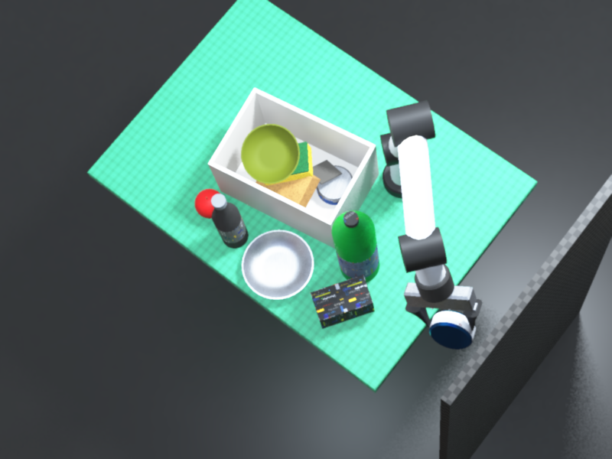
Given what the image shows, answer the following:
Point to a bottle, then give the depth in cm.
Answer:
[229,222], 263.9 cm

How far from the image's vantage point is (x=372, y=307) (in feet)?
8.769

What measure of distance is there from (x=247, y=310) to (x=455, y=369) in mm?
596

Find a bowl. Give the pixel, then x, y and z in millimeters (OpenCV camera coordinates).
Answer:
(278, 264), at (-62, 77, 2756)

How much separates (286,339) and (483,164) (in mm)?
903

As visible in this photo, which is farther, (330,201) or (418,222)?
(330,201)

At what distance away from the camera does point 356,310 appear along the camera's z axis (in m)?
2.654

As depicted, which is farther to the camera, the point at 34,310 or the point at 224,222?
the point at 34,310

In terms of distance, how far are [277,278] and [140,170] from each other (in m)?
0.417

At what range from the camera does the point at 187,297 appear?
349.6 centimetres

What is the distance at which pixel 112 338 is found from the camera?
11.415 ft

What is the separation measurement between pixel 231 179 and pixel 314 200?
8.48 inches

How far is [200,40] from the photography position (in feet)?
12.315

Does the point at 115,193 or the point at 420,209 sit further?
the point at 115,193

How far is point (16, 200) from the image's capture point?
3.643 m

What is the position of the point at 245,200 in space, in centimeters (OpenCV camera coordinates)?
(-13.4, -6.6, 278.0)

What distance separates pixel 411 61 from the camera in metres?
3.663

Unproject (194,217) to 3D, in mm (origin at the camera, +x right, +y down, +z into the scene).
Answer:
(-251, -27, 2815)

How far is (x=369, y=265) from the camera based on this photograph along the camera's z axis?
2.627 m
